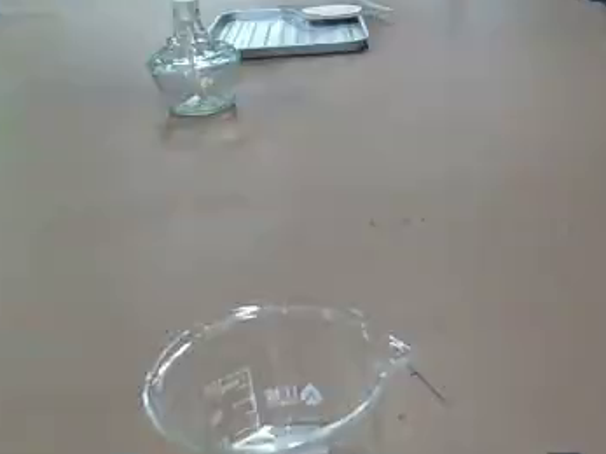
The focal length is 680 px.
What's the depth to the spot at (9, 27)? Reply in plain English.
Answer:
1131 millimeters or so.
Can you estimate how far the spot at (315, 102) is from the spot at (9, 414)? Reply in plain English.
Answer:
roughly 400 millimeters
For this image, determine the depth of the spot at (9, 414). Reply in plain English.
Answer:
The camera is 271 millimeters from the spot at (9, 414).
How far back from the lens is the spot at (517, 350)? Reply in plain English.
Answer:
Estimated at 269 millimeters.
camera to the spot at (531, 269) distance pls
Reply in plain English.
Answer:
Roughly 321 millimeters.
